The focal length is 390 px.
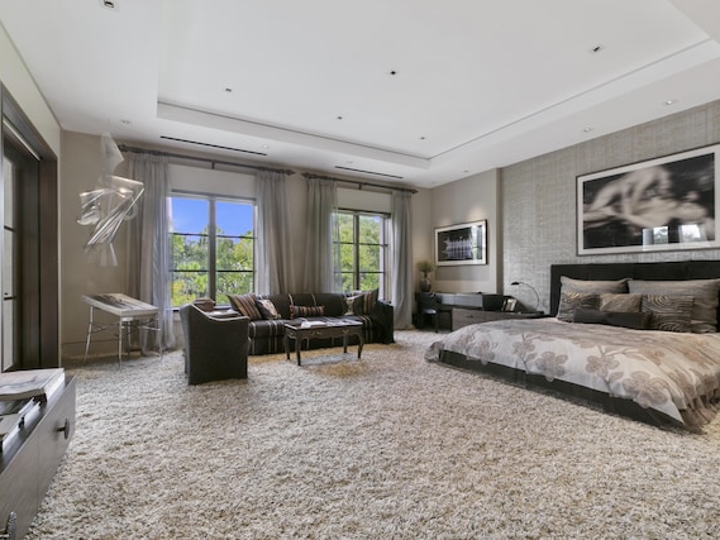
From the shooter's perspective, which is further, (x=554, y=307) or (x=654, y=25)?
(x=554, y=307)

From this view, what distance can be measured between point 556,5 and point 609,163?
273cm

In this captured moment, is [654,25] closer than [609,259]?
Yes

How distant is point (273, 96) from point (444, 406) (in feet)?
11.7

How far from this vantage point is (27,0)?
8.09ft

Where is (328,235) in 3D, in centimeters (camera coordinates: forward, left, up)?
(640, 52, 57)

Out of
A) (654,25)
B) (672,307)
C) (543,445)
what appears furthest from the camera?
(672,307)

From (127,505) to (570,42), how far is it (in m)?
4.29

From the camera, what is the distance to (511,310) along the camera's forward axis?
5.72 meters

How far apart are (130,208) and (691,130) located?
20.8 ft

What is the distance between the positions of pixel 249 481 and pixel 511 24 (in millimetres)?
3574

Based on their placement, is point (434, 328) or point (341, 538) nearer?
point (341, 538)

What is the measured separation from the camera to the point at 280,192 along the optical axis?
19.8 feet

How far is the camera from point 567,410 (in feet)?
9.28

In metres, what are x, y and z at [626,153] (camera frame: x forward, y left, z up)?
(4.63, -3.22, 1.40)

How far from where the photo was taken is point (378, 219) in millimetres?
7370

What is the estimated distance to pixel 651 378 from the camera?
2586mm

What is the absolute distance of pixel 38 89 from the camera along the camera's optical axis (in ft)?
11.8

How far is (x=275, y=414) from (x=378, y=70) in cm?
318

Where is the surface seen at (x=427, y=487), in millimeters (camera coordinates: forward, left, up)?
(1794, -313, -1014)

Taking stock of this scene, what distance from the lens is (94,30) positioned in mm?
2777

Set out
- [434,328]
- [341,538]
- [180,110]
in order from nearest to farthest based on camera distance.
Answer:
1. [341,538]
2. [180,110]
3. [434,328]

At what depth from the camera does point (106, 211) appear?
4326 mm
